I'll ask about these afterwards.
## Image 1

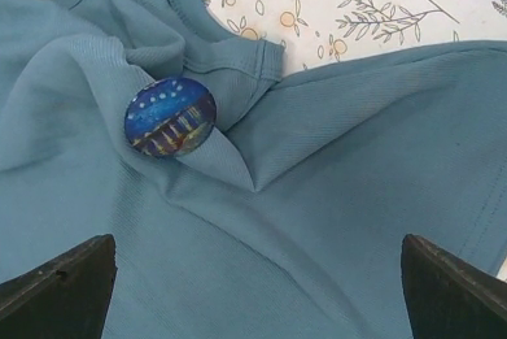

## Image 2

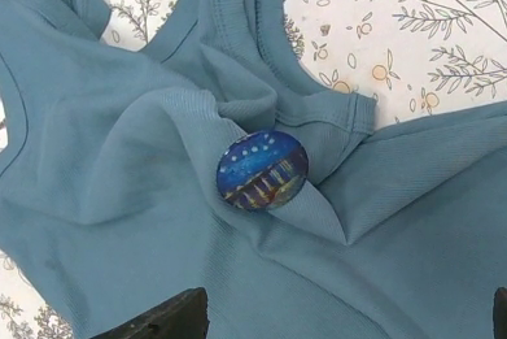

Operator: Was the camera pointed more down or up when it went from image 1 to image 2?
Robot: up
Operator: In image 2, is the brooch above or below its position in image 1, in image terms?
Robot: below
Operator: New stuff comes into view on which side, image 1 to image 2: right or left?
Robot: left
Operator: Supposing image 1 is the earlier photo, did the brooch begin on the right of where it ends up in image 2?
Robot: no
